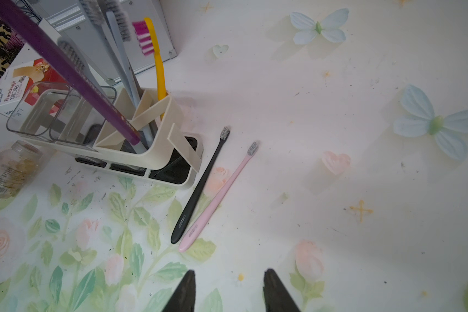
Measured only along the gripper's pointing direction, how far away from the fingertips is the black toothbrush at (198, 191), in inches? 7.0 in.
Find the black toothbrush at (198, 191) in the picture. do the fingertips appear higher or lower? Lower.
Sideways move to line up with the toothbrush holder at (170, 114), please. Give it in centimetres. Left 6.8 cm.
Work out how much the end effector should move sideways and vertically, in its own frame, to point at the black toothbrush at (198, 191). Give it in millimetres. Left 48 mm / down 63 mm.
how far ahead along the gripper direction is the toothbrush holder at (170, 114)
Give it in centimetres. 14.8 cm.
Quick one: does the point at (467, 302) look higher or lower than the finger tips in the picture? Lower.
